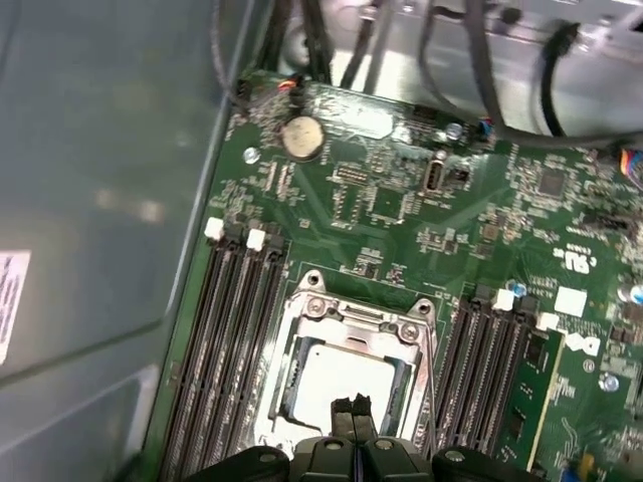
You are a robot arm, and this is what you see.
Operator: Which is nearer in depth, the spot at pixel (249, 295) or the spot at pixel (34, 56)?
Robot: spot at pixel (34, 56)
Operator: From where the camera sits, does the spot at pixel (24, 81) lie nearer than the green motherboard near (402, 201)?
Robot: Yep
Operator: how far away is the cpu cover near (352, 319) from the camera in this shot
(Unit: centimetres)
Robot: 19.1
Operator: how far away is the spot at pixel (445, 458) from the camera in this shot
(Unit: centimetres)
Robot: 10.2
Operator: Is the spot at pixel (70, 428) less than 6.9 cm from the camera?
Robot: Nope
Operator: Length of the straight line joining the spot at pixel (249, 295) and the spot at pixel (176, 426)? (Unit: centimetres)
Robot: 7.7
Operator: What's the depth of the spot at pixel (176, 426) in this frame? (Unit: centimetres)
Robot: 19.9
Operator: How far off is the spot at pixel (368, 59) from whoever took this picture? (Unit: centimetres)
Robot: 21.3
